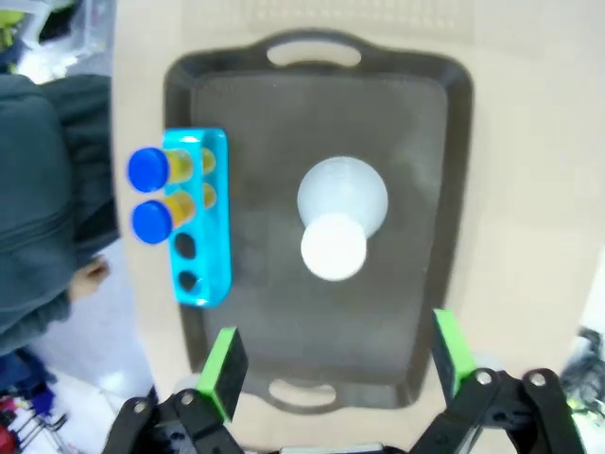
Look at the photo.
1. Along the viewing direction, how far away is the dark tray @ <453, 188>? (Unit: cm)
29.4 centimetres
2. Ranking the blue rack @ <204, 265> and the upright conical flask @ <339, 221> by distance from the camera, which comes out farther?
The blue rack
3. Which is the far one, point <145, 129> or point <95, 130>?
Point <95, 130>
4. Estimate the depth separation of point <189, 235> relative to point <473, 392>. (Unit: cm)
22.4 centimetres
